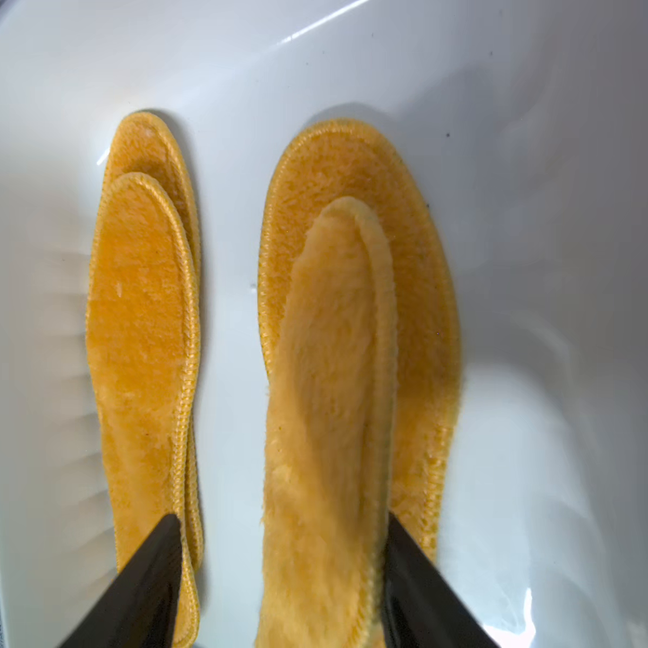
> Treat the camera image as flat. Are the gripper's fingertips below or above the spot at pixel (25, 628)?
above
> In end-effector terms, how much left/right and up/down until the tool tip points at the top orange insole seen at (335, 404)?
right: 1.6 centimeters and up: 2.7 centimeters
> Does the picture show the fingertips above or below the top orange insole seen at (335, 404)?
below
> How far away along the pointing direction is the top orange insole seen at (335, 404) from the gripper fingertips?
approximately 1.6 centimeters
